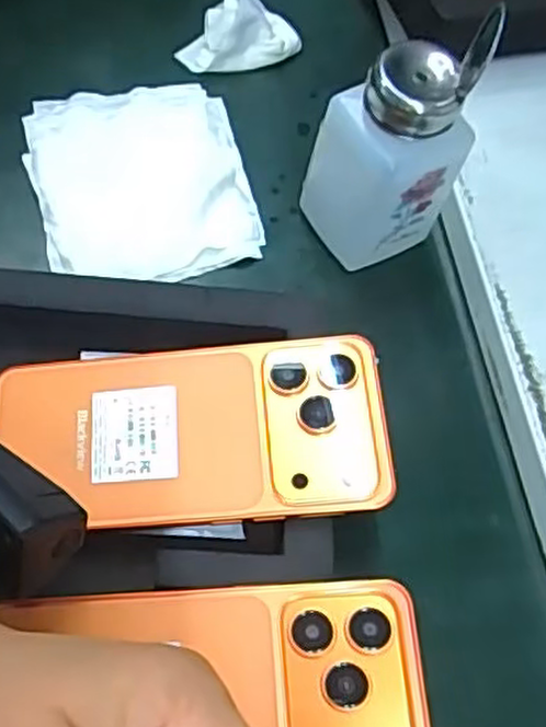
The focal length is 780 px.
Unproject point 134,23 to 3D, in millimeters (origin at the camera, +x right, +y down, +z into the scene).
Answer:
(-87, -211, 485)

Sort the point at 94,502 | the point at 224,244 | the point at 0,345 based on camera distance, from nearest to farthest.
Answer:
the point at 94,502 → the point at 0,345 → the point at 224,244

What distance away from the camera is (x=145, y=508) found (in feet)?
1.00

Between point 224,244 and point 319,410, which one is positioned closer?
point 319,410

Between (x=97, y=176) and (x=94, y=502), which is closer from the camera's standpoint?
(x=94, y=502)

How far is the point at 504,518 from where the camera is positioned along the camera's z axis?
1.192ft

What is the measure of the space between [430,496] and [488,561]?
1.46 inches

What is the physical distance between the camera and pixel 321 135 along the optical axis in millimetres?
371

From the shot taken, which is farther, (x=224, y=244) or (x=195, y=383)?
(x=224, y=244)

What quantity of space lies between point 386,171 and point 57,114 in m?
0.19

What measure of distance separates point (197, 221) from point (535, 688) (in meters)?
0.26

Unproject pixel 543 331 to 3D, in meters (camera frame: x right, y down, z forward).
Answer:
(0.126, -0.015, 0.386)

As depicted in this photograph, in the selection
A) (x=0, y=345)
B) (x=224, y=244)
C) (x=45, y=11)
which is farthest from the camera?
(x=45, y=11)

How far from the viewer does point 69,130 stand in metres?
0.42

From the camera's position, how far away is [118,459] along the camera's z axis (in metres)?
0.32

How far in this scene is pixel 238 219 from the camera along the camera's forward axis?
40.4 cm

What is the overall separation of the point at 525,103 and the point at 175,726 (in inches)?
15.52

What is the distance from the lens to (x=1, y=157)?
408 mm

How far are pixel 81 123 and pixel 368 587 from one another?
28.5 cm

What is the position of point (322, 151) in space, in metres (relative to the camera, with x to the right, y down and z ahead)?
(0.022, -0.101, 0.379)

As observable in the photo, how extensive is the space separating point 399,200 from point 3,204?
0.652 ft

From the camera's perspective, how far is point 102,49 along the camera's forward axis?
0.49m

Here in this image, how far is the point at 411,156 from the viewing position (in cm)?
34.5
